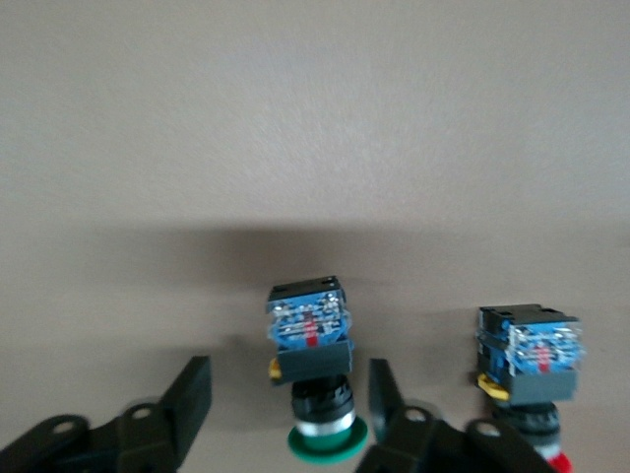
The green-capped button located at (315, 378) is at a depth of 17.4 centimeters.
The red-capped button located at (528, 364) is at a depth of 17.2 centimeters.
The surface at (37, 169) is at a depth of 17.8 centimeters.
